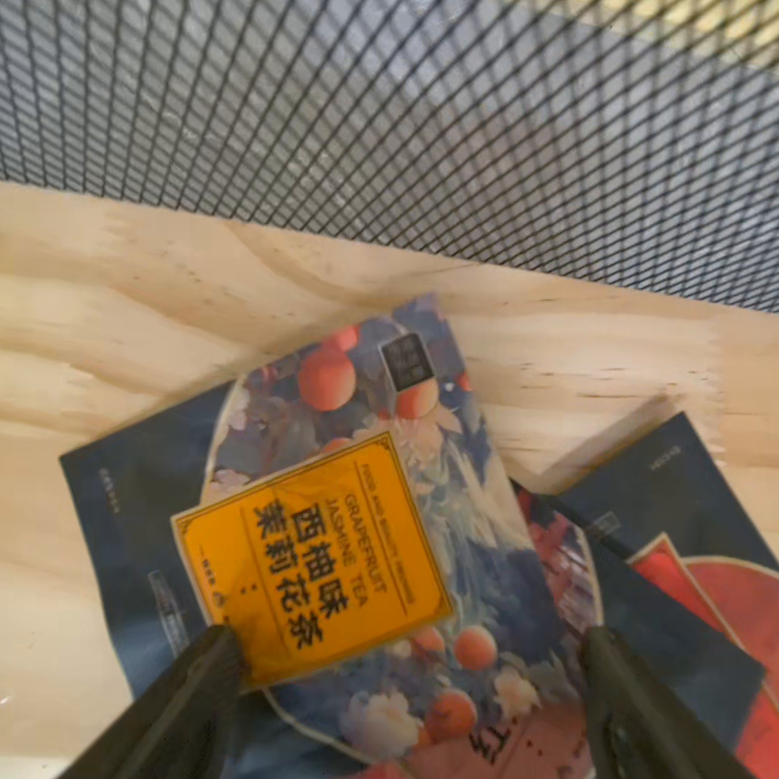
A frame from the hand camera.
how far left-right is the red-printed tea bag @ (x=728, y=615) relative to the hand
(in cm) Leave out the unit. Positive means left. -7.4
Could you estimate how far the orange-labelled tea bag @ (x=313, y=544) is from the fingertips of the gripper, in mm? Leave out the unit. 28
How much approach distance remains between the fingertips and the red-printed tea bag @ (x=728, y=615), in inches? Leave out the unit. 0.4
